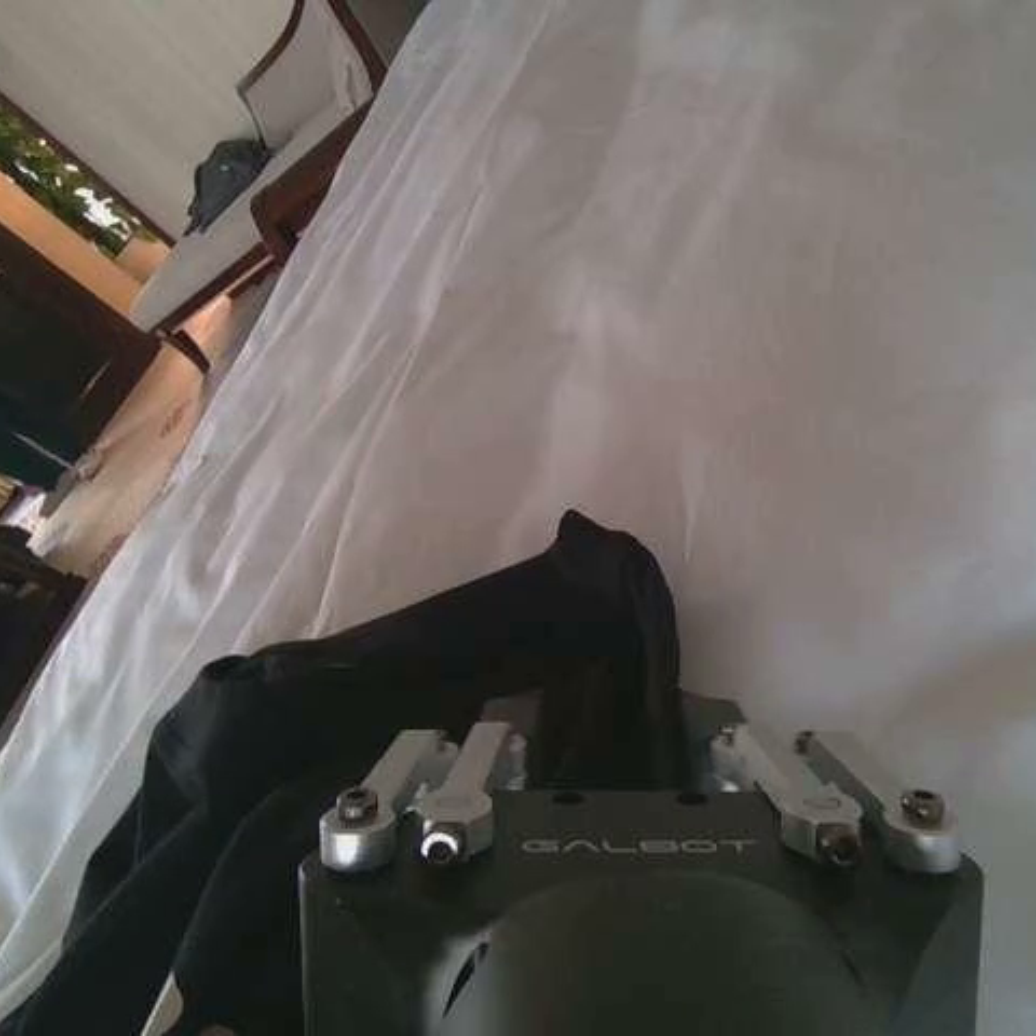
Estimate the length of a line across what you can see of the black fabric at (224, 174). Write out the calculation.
Actual size ≈ 40.4 cm
Edges: (189, 210), (257, 141)
Size in the image = √((257 - 189)² + (210 - 141)²) = 97 px
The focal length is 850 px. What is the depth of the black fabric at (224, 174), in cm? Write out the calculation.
Distance from the camera = focal length × actual size / size in the image = 850 × 40.4 / 97 = 354.0 cm
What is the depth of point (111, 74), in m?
3.366
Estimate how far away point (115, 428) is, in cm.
415.0
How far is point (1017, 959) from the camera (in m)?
0.145
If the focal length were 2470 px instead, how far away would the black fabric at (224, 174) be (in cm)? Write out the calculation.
Distance from the camera = focal length × actual size / size in the image = 2470 × 40.4 / 97 = 1028.7 cm
